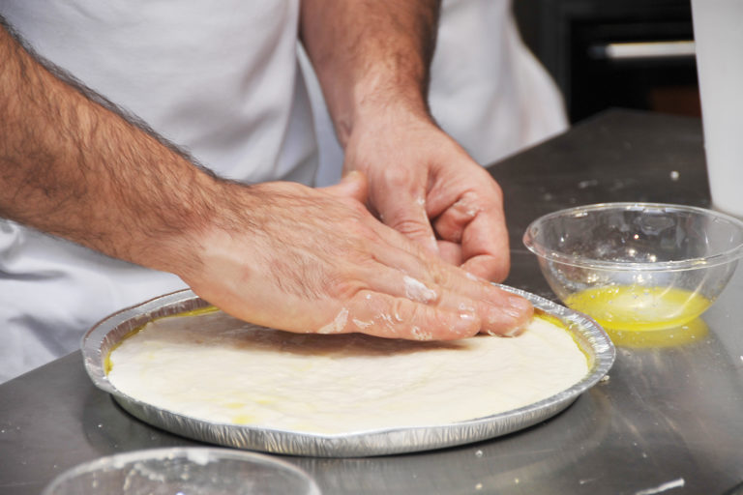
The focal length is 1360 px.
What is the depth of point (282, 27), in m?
1.135
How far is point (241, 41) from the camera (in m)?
1.081
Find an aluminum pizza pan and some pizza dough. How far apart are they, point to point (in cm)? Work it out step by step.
Aluminum pizza pan: pixel (345, 440), depth ≈ 70.5 cm
Pizza dough: pixel (337, 373), depth ≈ 80.5 cm
Difference in the image plane ≈ 2.6 cm
Depth difference = 80.5 − 70.5 = 10.0 cm
Total distance = √(difference in the image plane² + depth difference²) = √(2.6² + 10.0²) = 10.3 cm
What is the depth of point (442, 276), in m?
0.868
